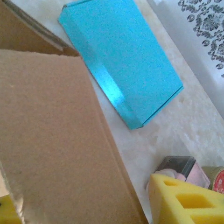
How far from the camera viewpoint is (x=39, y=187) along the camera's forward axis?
0.167ft

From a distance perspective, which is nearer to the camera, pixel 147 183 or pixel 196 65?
pixel 147 183

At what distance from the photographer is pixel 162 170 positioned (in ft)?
0.932

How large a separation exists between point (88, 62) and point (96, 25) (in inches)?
2.04

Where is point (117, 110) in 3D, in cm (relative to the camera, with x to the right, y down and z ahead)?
(0.9, -0.2, 27.9)

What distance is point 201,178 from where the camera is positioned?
269 millimetres

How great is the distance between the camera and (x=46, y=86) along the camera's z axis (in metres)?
0.062

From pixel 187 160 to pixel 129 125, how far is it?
10.1 centimetres

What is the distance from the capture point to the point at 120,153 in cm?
27.3

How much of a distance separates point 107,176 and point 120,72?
0.214 metres

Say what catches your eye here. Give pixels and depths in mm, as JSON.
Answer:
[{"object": "cardboard panel", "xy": [47, 126], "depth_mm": 57}]

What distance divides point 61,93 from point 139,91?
22.0cm

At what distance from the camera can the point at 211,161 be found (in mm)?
380

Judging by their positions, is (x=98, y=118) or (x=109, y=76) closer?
(x=98, y=118)

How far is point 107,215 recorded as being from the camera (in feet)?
0.201

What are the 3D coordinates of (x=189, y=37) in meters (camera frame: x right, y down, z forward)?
(0.167, -0.161, 0.393)

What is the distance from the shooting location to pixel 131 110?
26.4 centimetres

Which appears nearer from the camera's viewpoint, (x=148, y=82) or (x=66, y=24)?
(x=66, y=24)
